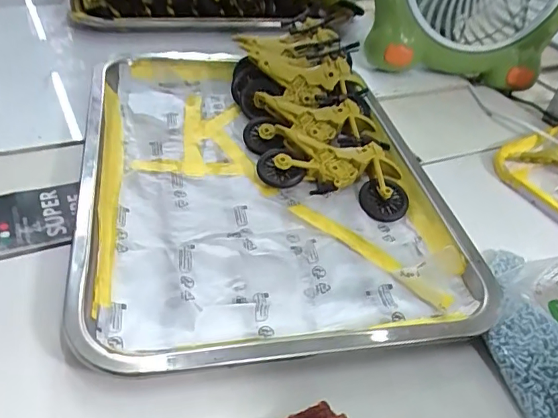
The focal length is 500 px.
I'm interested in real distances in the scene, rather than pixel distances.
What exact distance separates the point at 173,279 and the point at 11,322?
0.091 meters

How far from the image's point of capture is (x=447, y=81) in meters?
0.584

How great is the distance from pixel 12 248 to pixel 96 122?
0.124m

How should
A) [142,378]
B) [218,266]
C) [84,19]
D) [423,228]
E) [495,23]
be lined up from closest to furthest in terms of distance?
[142,378] → [218,266] → [423,228] → [84,19] → [495,23]

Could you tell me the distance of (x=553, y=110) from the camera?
53.1 cm

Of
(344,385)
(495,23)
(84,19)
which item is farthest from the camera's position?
(495,23)

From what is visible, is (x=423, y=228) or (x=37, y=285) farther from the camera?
(x=423, y=228)

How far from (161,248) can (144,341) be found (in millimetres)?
68

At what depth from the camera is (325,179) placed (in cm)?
38.8

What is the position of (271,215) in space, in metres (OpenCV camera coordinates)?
(-0.006, 0.005, 0.368)

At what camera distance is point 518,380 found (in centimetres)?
27.5

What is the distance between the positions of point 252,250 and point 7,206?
0.172 metres

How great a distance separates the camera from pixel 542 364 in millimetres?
271

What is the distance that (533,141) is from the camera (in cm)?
48.8

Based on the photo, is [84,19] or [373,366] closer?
[373,366]

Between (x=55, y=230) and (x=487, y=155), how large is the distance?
38.3 cm

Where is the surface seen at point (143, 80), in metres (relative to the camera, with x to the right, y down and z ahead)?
(-0.132, -0.126, 0.484)

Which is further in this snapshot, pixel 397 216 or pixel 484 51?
pixel 484 51

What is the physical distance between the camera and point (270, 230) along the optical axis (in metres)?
0.353

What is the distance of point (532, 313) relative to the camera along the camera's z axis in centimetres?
30.2

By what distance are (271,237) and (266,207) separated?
3.3 centimetres

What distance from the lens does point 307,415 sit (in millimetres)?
249

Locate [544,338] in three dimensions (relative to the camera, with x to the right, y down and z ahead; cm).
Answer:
(15.1, 7.4, 28.3)
